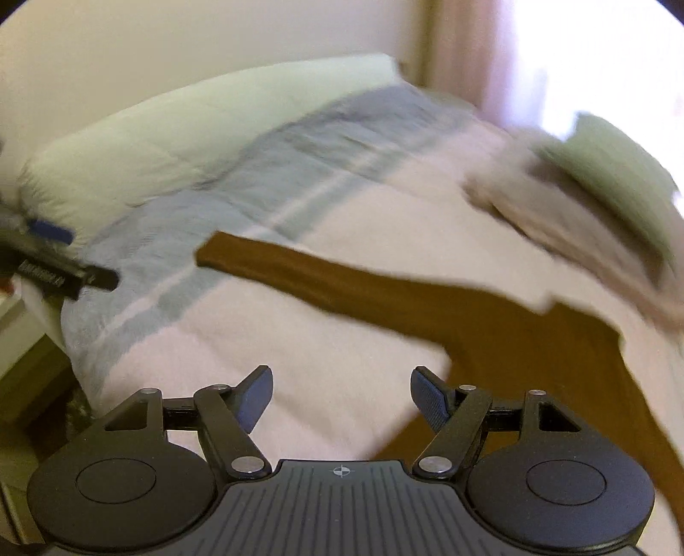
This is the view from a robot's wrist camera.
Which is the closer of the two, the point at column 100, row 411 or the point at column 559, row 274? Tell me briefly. Looks like the point at column 100, row 411.
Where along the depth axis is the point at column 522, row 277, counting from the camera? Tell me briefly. 21.8 in or so.
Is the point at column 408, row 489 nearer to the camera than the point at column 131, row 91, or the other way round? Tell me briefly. That's the point at column 408, row 489.
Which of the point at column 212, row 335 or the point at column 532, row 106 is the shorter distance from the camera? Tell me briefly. It looks like the point at column 212, row 335 is nearer.
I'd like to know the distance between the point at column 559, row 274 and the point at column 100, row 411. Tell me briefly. 34.4 in or so.
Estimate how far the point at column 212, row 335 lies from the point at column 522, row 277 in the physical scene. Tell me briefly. Close to 21.9 in.
